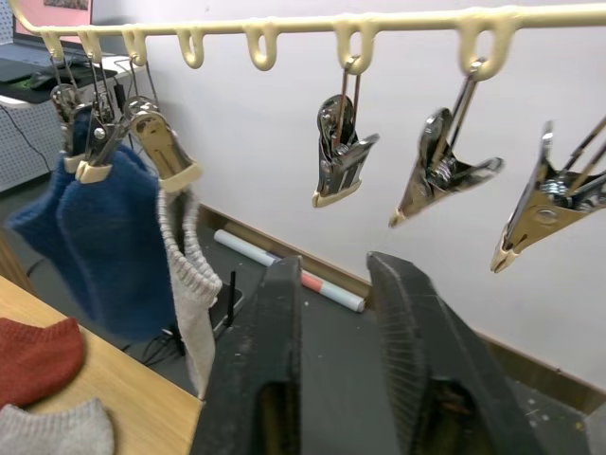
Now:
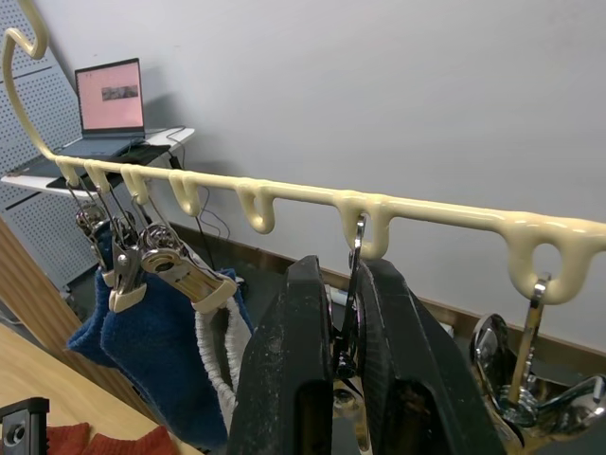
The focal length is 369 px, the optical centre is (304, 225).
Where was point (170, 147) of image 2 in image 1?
[117, 74]
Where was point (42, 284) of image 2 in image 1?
out of view
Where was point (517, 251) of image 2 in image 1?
moved
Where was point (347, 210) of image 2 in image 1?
moved
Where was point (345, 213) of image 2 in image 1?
moved
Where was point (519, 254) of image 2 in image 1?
moved
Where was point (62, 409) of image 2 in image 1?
out of view
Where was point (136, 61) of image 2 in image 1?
out of view
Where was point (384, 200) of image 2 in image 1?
moved
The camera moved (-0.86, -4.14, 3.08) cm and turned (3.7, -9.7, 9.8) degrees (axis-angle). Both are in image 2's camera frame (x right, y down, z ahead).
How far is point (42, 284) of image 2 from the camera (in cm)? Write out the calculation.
Same point in image 1: out of view, so can't triangulate
Estimated depth ≈ 42.9 cm
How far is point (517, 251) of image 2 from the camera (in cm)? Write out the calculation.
Same point in image 1: it moved, so can't triangulate
Estimated depth ≈ 8.3 cm
